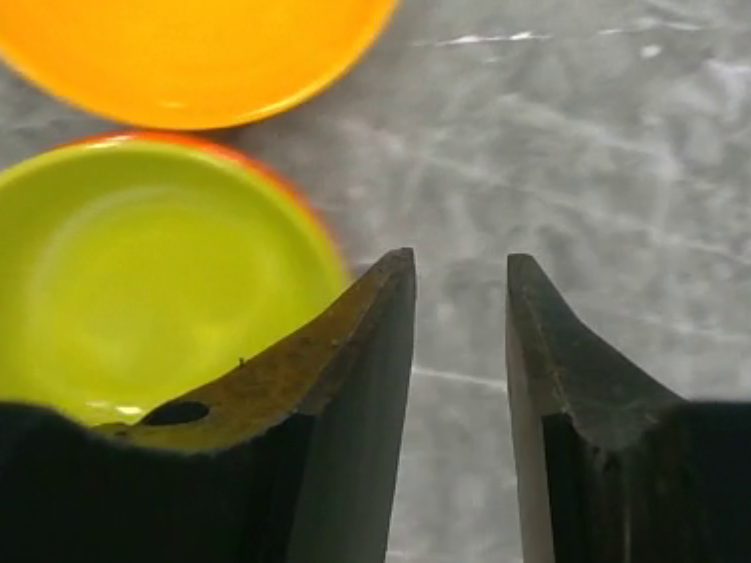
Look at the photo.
A hand reaching in from which edge of the photo is less likely to knock the lime green bowl at (x=116, y=270), left or right? right
If the lime green bowl at (x=116, y=270) slid sideways at a constant speed, which way, right or left, would get it out of the photo later? right
